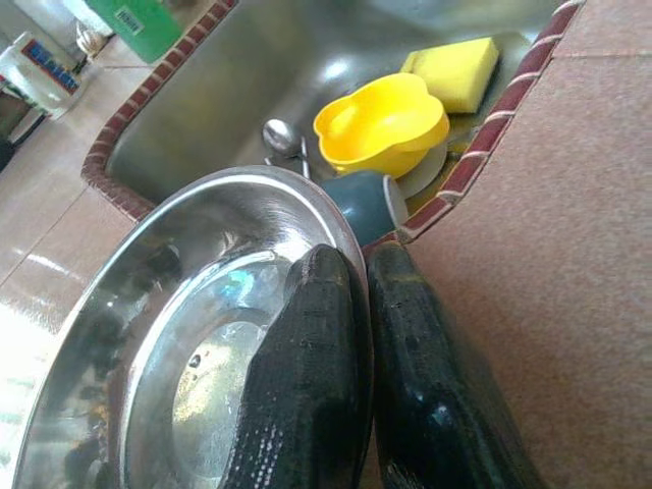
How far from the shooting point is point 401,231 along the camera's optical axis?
0.14 meters

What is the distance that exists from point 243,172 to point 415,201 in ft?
0.76

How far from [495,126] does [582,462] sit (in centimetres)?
10.8

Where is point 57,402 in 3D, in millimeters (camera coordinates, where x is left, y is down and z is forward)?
(108, 66, 166)

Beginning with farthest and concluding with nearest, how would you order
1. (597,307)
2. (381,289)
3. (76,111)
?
(76,111) > (597,307) > (381,289)

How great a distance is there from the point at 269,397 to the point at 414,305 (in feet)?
0.09

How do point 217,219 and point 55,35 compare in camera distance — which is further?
point 55,35

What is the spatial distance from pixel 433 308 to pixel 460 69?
0.36 metres

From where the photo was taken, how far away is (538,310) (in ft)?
0.35

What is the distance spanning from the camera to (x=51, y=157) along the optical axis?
0.48m

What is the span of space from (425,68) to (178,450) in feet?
1.25

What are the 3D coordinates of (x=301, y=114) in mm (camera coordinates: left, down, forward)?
(31, -157, 519)

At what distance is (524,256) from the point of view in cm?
11.5

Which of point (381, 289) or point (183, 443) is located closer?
point (381, 289)

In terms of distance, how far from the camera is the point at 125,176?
1.331 feet

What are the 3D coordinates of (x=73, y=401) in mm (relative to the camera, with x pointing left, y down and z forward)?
(103, 67, 169)

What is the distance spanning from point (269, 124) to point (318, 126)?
124mm

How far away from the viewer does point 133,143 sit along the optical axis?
0.43 metres

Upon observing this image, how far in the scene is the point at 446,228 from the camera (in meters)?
0.13

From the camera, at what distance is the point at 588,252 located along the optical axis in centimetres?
10.7

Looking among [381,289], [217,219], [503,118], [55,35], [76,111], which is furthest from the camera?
[55,35]

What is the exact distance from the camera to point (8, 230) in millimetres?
410

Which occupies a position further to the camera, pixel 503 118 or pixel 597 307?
pixel 503 118
